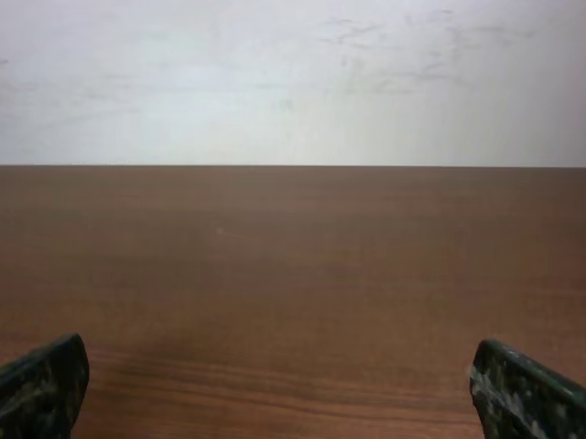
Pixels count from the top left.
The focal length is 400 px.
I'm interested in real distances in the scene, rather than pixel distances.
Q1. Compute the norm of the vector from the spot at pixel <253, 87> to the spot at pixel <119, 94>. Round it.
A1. ~21 cm.

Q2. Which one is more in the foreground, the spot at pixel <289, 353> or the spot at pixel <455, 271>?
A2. The spot at pixel <289, 353>.

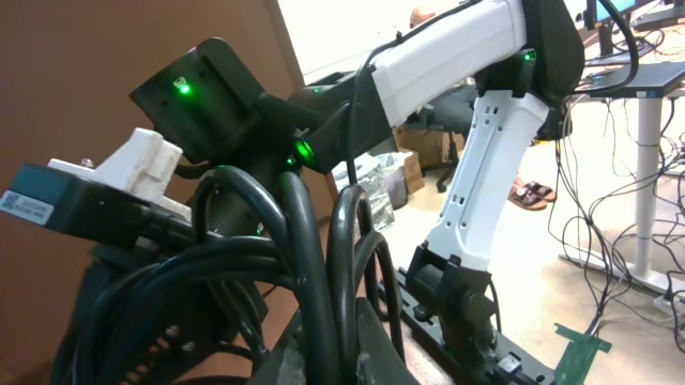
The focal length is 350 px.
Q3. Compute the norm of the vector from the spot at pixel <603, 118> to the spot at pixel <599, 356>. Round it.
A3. ~204 cm.

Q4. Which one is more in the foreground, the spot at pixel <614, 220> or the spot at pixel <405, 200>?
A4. The spot at pixel <614, 220>.

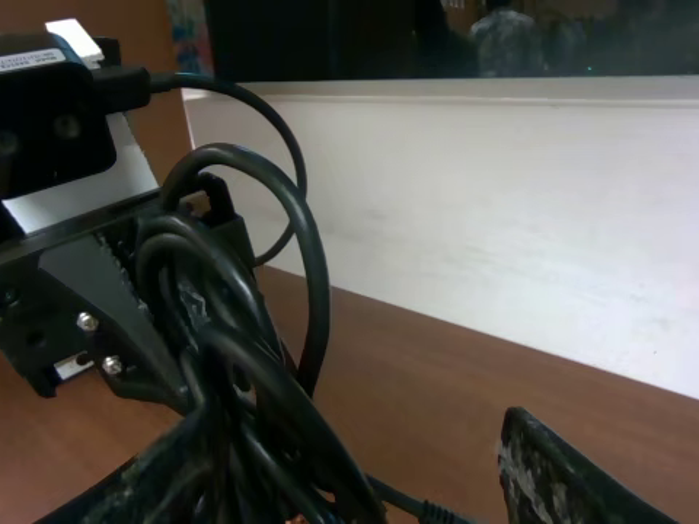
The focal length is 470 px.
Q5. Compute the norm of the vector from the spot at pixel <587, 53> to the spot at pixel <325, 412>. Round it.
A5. ~58 cm.

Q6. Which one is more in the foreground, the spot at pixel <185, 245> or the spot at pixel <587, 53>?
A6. The spot at pixel <185, 245>.

